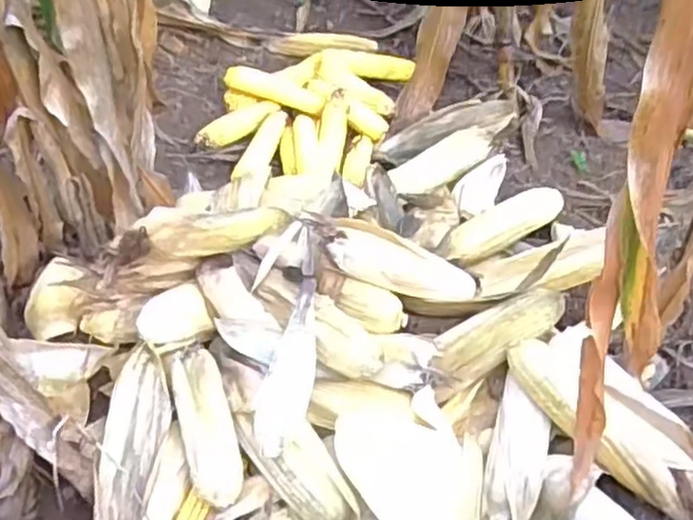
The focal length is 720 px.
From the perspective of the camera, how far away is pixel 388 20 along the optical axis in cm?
168.4

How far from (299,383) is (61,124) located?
428mm

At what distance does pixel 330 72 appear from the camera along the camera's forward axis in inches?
58.17

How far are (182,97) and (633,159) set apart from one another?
1.017m

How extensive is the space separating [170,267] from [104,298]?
10.1 centimetres

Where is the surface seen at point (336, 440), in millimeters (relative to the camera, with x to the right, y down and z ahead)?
(-11, 212, 847)

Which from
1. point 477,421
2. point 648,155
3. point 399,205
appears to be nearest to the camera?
point 648,155

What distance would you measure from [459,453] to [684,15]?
0.524 metres

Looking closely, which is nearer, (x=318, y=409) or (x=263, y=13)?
(x=318, y=409)

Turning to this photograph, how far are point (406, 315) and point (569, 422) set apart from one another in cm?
23.9

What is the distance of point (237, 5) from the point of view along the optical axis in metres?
1.736

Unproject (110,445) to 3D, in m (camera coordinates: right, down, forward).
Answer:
(-0.277, 0.218, 0.842)

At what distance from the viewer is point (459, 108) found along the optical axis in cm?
139.8

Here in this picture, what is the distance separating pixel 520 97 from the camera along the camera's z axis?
1402 mm

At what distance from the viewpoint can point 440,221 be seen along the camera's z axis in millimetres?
1067

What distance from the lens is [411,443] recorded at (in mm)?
848

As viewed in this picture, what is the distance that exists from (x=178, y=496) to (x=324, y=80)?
92.0cm

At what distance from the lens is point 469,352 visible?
0.912 metres

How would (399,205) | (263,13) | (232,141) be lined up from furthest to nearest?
(263,13)
(232,141)
(399,205)

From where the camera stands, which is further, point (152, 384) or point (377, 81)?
point (377, 81)

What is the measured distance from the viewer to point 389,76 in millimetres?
1505

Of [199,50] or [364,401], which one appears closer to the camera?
[364,401]

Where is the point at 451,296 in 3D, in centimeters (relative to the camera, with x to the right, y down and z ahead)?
(14.1, 4.9, 96.6)
